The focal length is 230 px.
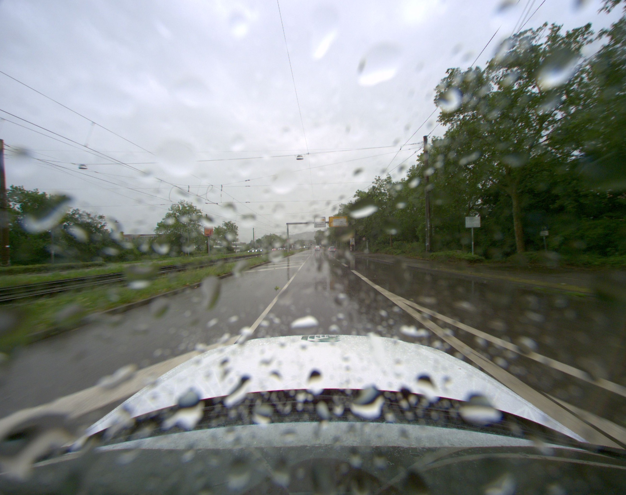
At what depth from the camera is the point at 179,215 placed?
189 feet

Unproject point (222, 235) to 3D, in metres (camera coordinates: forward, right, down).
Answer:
(69.79, -28.32, -3.14)

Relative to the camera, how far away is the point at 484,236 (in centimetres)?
2507

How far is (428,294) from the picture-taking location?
7276mm

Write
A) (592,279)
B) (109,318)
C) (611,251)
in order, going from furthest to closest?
(611,251)
(592,279)
(109,318)

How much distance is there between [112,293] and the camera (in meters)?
6.28

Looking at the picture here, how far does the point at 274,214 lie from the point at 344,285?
19.5 metres

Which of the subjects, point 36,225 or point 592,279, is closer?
point 592,279

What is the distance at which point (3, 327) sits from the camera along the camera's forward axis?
3.71 meters

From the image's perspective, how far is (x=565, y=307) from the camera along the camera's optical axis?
226 inches

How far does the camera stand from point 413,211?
145 ft

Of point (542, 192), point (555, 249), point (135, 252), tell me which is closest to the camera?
point (555, 249)

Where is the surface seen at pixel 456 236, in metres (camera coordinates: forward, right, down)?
(35.29, 20.90, -1.48)

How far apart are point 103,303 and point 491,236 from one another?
95.4ft

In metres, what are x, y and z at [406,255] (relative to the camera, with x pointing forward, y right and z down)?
(26.65, 10.10, 1.01)

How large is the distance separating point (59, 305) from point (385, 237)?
125 ft

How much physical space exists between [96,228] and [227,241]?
3850cm

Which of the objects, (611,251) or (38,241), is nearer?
(611,251)

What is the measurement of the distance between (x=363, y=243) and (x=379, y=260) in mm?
23638

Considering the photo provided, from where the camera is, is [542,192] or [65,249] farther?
[65,249]

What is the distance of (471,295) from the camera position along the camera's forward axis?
6965 millimetres

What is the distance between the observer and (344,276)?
46.1 meters

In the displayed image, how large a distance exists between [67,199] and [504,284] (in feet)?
191
